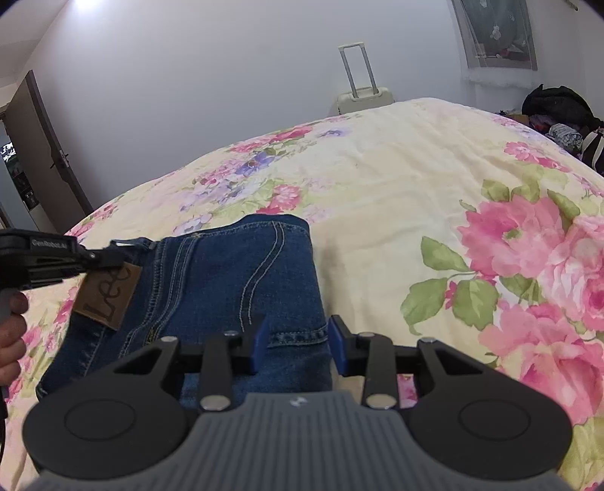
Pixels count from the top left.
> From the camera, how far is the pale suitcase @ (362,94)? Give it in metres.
Approximately 1.557 m
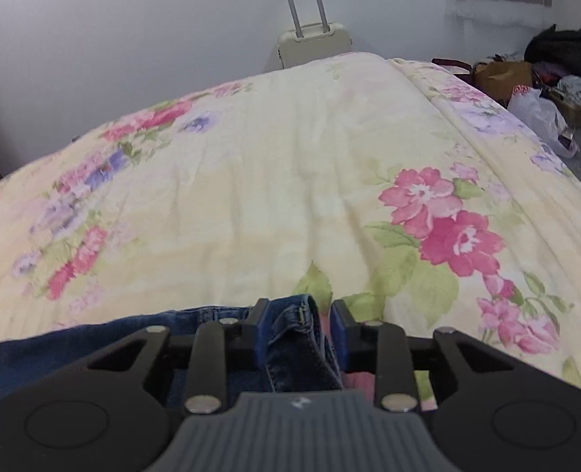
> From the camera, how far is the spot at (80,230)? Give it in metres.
Approximately 0.400 m
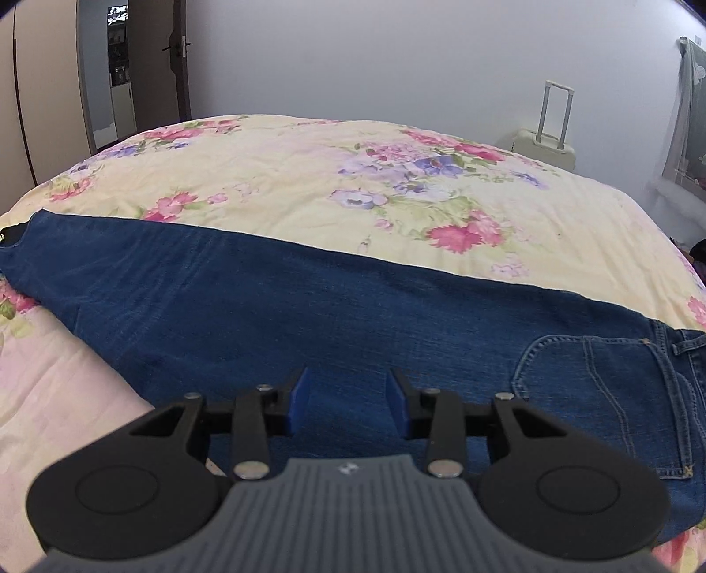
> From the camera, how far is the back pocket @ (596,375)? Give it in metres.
Approximately 0.196 m
